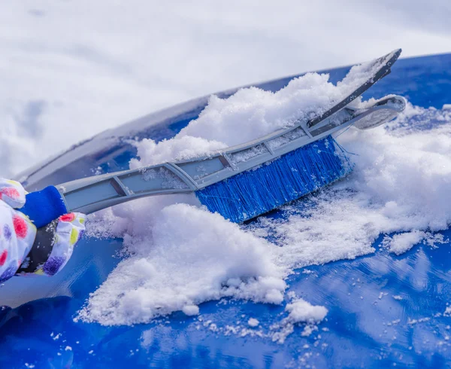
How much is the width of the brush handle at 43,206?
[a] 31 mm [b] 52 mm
[a] 31 mm

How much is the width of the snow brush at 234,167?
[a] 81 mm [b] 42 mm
[a] 81 mm

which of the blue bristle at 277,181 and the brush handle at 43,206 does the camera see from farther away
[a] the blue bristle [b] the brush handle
[a] the blue bristle

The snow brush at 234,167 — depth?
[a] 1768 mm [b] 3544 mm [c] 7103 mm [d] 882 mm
[d] 882 mm

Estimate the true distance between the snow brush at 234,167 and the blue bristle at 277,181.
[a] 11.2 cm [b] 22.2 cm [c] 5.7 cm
[c] 5.7 cm

